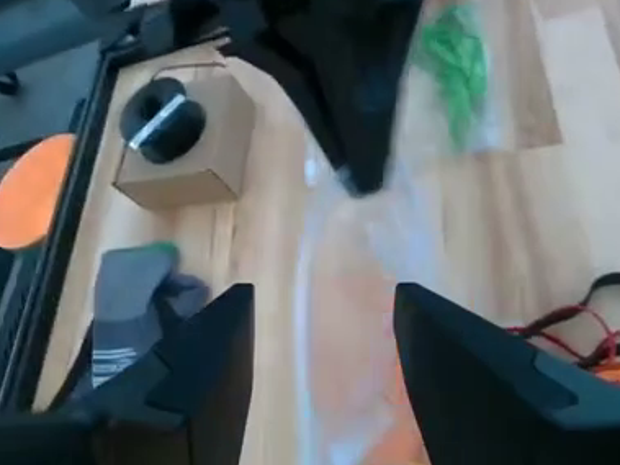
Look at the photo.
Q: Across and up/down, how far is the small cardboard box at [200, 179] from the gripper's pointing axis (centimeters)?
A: To line the gripper up with the small cardboard box at [200, 179] in its own frame, it should move 8.0 centimeters to the left and 6.6 centimeters down.
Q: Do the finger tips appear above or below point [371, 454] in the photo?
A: The finger tips appear above point [371, 454] in the photo.
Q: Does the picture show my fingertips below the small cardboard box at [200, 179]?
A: Yes.
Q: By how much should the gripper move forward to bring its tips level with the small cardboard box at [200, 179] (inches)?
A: The small cardboard box at [200, 179] lies ahead of the gripper tips, along the gripper axis, by 13.2 inches.
